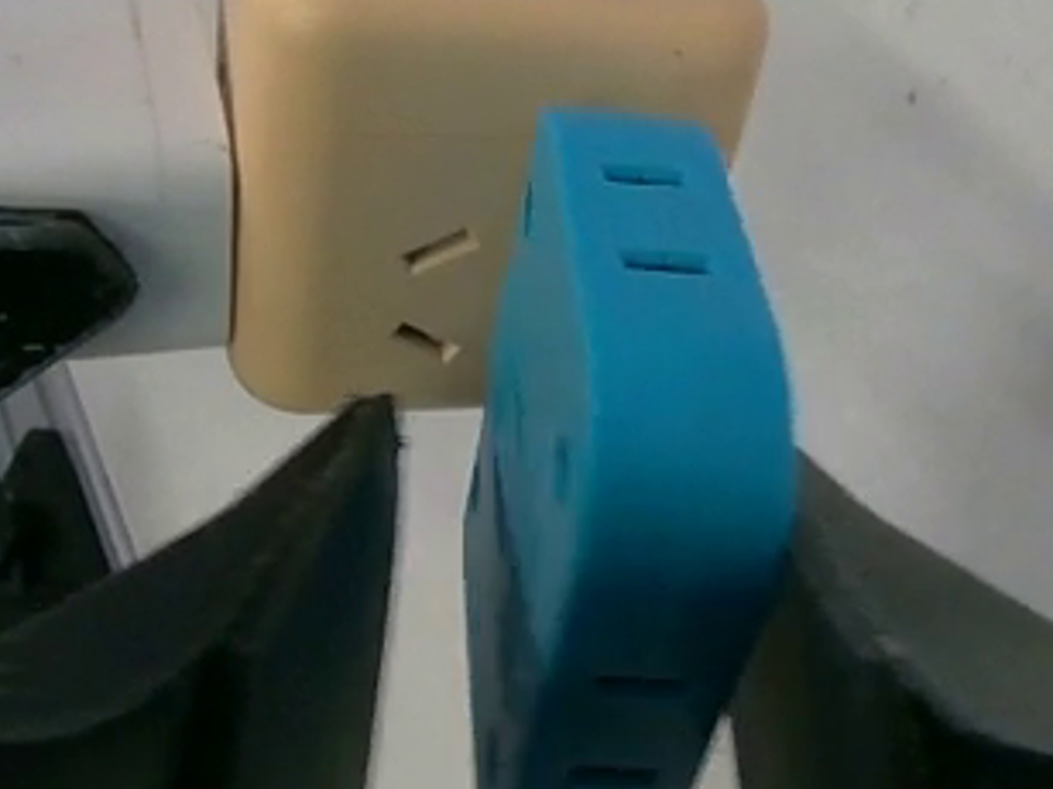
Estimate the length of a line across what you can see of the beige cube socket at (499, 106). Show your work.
Actual span ≈ 5.4 cm
Opposite edges: (231, 106), (746, 106)
Span in the image = 746 − 231 = 515 px
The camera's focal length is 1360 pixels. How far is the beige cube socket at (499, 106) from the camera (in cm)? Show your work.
Distance = focal length × actual span ÷ span in the image = 1360 × 5.4 ÷ 515 = 14.3 cm
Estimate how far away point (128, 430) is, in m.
0.486
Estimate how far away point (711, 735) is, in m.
0.112
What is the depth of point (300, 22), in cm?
13.0
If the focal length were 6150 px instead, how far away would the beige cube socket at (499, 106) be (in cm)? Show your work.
Distance = focal length × actual span ÷ span in the image = 6150 × 5.4 ÷ 515 = 64.5 cm
